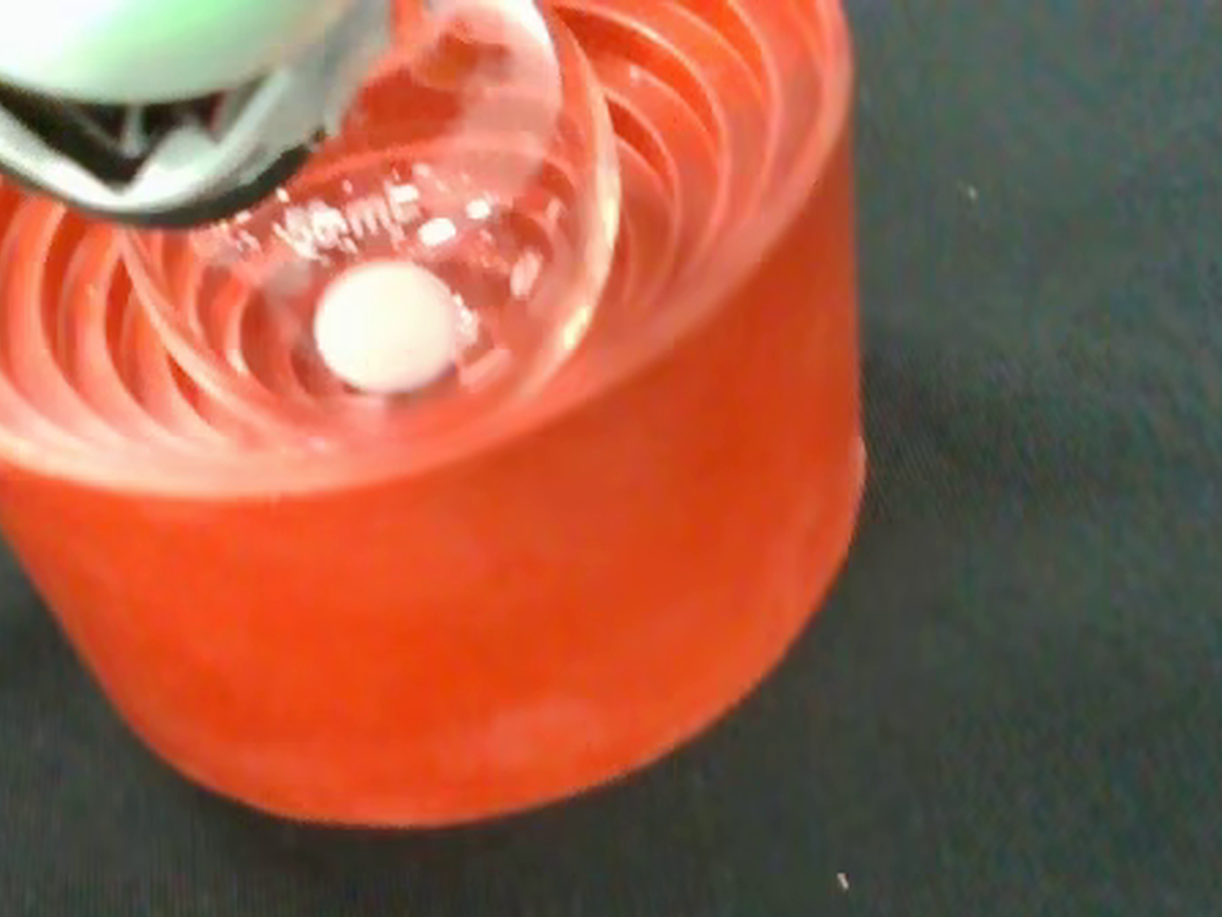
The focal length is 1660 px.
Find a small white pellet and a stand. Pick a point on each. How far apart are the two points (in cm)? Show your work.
Small white pellet: at (391, 328), depth ≈ 15.0 cm
Stand: at (437, 590), depth ≈ 14.1 cm
Gap in the image plane ≈ 2.4 cm
Depth gap = 15.0 − 14.1 = 0.9 cm
Distance = √(gap in the image plane² + depth gap²) = √(2.4² + 0.9²) = 2.6 cm
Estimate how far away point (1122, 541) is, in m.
0.17
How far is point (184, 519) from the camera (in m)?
0.14
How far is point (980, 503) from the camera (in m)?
0.18
